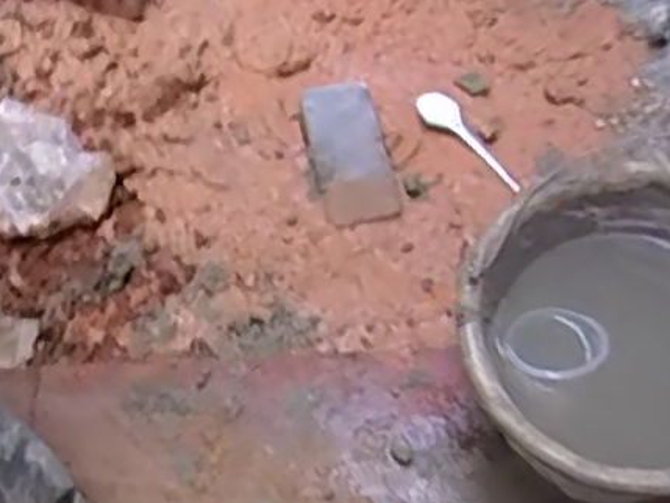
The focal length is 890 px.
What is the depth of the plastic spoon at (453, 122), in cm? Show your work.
Edge pixels: (414, 104), (520, 185)
Physical size across the line of sight ≈ 14.0 cm
Size in pixels = sqrt((520 - 414)^2 + (185 - 104)^2) = 133 px
Distance from the camera = focal length * physical size / size in pixels = 890 * 14.0 / 133 = 93.7 cm
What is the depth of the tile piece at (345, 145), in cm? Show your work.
Edge pixels: (325, 84), (371, 221)
Physical size across the line of sight ≈ 14.9 cm
Size in pixels = sqrt((371 - 325)^2 + (221 - 84)^2) = 145 px
Distance from the camera = focal length * physical size / size in pixels = 890 * 14.9 / 145 = 91.5 cm
